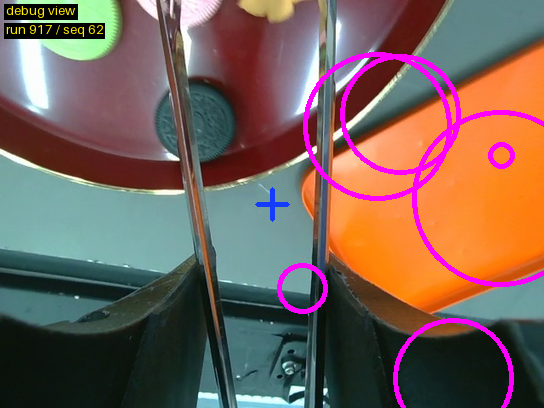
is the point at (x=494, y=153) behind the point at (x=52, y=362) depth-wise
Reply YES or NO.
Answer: YES.
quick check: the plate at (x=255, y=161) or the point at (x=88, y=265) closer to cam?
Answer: The plate at (x=255, y=161).
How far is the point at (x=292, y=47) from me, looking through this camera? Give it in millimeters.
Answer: Approximately 180 mm.
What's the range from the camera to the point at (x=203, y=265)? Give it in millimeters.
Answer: Approximately 116 mm.
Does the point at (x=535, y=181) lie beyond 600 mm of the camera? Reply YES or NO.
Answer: NO.
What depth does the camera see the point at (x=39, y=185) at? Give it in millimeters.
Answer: Approximately 218 mm.
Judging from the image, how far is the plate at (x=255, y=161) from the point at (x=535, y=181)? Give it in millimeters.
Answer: Approximately 206 mm.
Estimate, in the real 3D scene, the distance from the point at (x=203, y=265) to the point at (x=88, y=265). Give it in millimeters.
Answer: Approximately 202 mm.
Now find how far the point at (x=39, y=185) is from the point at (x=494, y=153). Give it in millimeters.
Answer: Approximately 306 mm.
